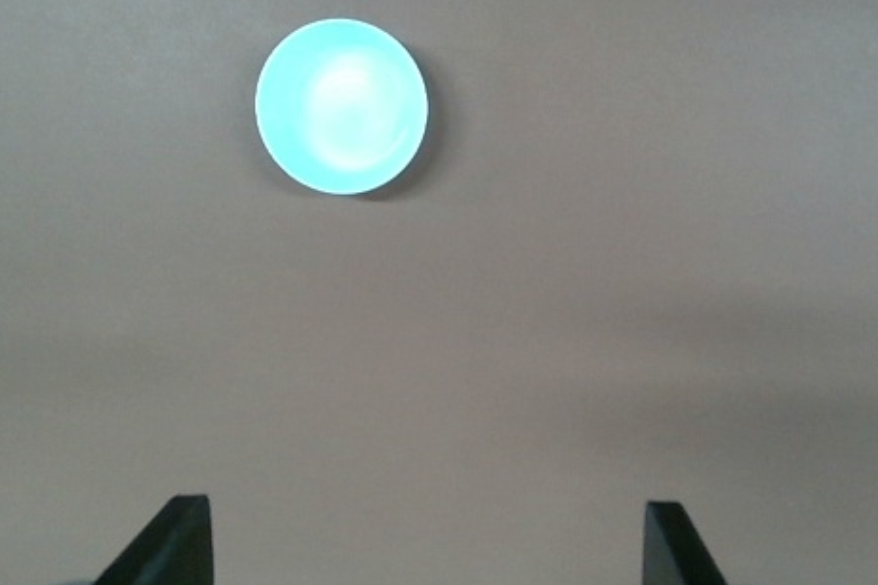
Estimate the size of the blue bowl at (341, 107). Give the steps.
Real size ≈ 12.3 cm
Edge pixels: (341, 20), (341, 195)
Size in the image = 195 - 20 = 175 px
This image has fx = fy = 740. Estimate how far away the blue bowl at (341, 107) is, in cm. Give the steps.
Distance = focal length × real size / size in the image = 740 × 12.3 / 175 = 52.0 cm
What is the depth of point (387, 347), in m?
0.578
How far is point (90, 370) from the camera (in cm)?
58.3
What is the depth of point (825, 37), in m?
0.543
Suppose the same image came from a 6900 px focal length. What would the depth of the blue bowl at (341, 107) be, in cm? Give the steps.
Distance = focal length × real size / size in the image = 6900 × 12.3 / 175 = 485.0 cm
